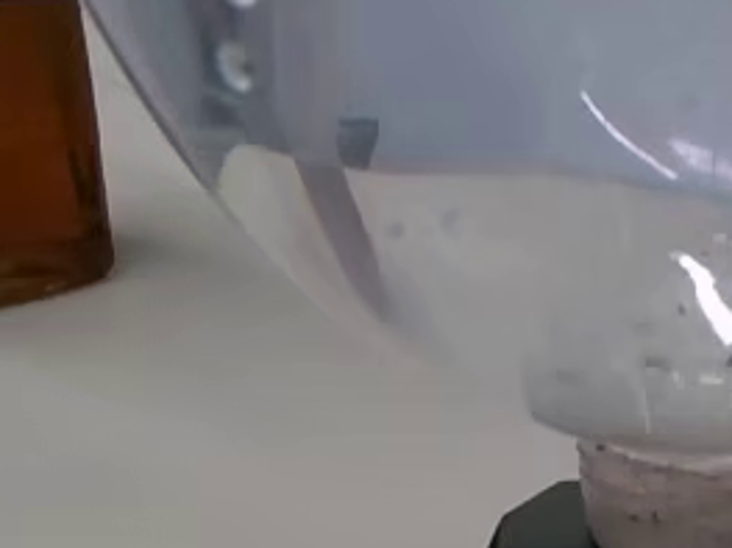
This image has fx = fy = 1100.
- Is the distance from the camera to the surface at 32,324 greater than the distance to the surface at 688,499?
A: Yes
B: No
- A: Yes
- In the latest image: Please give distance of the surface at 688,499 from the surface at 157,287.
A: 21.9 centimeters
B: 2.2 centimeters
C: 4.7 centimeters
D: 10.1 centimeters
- A: 21.9 centimeters
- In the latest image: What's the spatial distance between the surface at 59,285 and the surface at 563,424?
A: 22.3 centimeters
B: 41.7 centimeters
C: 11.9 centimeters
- A: 22.3 centimeters
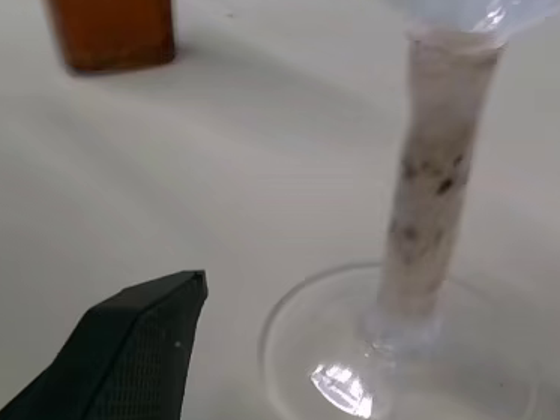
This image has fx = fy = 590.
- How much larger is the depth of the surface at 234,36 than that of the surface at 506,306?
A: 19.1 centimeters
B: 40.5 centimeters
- A: 19.1 centimeters
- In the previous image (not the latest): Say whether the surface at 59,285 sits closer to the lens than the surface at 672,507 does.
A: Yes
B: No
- B: No
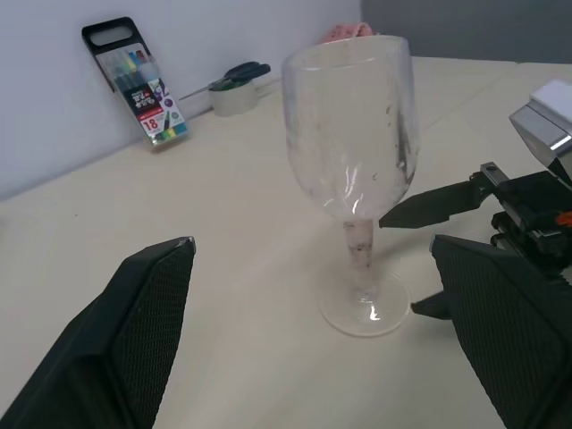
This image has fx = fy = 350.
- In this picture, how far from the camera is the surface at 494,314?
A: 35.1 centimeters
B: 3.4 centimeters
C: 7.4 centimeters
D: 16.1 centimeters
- C: 7.4 centimeters
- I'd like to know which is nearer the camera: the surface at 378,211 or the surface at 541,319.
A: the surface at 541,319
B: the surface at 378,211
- A: the surface at 541,319
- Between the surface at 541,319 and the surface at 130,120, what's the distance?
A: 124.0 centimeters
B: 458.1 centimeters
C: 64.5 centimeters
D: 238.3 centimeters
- C: 64.5 centimeters
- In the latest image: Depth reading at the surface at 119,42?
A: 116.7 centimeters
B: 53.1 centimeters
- B: 53.1 centimeters
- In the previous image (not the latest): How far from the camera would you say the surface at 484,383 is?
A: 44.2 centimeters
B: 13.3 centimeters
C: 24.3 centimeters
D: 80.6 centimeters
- B: 13.3 centimeters
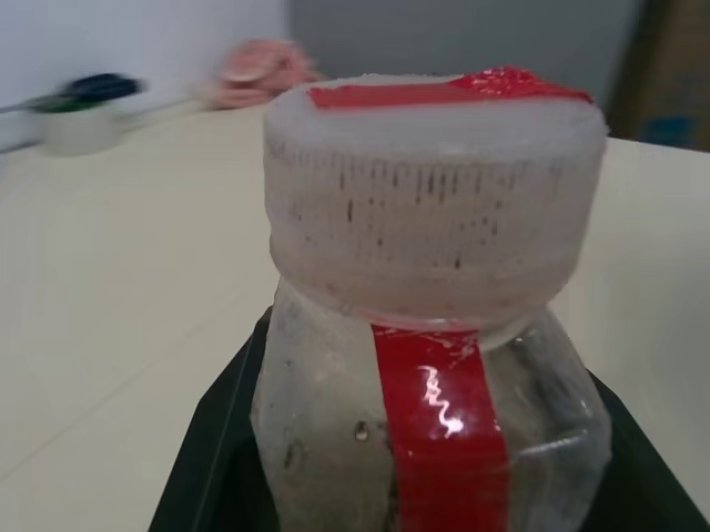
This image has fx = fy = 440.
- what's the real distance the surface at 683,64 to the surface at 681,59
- 1.1 centimeters.
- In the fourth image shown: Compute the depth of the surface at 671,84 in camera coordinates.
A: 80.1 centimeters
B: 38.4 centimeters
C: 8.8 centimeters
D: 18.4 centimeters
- A: 80.1 centimeters
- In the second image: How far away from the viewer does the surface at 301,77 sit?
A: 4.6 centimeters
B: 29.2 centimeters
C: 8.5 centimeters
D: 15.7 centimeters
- B: 29.2 centimeters
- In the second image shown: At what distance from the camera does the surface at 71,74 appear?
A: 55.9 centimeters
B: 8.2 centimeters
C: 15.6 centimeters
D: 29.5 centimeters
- D: 29.5 centimeters
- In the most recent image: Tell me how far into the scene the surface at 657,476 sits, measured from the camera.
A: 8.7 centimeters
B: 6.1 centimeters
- B: 6.1 centimeters
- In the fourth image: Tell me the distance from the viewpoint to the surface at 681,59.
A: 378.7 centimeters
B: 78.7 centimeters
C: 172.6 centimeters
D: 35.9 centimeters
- B: 78.7 centimeters
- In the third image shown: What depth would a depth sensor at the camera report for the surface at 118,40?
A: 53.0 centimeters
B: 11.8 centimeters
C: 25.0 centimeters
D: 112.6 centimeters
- A: 53.0 centimeters
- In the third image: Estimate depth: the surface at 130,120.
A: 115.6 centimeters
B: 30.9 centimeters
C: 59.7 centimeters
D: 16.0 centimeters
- C: 59.7 centimeters
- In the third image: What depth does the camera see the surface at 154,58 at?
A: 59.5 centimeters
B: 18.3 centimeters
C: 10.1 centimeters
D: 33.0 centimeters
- A: 59.5 centimeters
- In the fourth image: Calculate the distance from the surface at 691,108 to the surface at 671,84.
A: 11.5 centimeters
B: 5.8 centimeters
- B: 5.8 centimeters
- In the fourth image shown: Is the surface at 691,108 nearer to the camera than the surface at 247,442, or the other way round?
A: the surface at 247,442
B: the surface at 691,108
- A: the surface at 247,442
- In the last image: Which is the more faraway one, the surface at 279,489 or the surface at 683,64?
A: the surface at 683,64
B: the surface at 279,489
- A: the surface at 683,64
